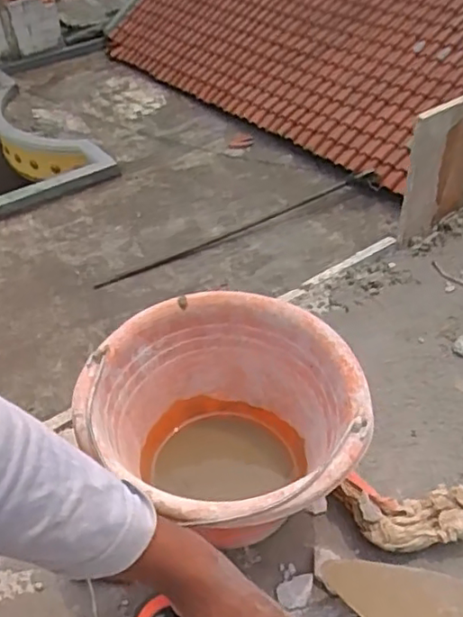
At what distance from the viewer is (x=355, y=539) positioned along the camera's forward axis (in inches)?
24.05

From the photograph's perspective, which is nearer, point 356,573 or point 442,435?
point 356,573

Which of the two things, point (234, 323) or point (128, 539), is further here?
point (234, 323)

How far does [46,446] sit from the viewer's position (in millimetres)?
363

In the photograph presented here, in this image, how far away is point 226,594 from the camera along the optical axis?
1.291 ft

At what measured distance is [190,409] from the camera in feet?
2.241

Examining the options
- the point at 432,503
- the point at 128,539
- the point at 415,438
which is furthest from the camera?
the point at 415,438

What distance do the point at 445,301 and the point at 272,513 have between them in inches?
19.91

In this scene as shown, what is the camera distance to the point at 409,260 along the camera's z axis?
927 mm

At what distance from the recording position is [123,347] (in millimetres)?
591

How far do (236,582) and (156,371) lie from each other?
26.9cm

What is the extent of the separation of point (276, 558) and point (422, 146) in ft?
1.934

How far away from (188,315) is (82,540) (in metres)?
0.305

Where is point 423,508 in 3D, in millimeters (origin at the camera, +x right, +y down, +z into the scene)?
(186, 196, 604)

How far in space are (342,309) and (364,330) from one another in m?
0.050

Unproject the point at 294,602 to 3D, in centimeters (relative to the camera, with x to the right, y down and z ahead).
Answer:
(5.6, 26.7, 55.2)

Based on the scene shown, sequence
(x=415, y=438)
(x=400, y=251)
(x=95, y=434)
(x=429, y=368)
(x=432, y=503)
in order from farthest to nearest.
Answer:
1. (x=400, y=251)
2. (x=429, y=368)
3. (x=415, y=438)
4. (x=432, y=503)
5. (x=95, y=434)

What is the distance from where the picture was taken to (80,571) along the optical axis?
1.268ft

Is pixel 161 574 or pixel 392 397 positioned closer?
pixel 161 574

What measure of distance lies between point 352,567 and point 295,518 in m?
0.093

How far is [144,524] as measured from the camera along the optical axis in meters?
0.380

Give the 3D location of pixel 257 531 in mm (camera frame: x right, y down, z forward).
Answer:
(25, 224, 606)

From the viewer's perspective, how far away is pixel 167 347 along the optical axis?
0.636 m
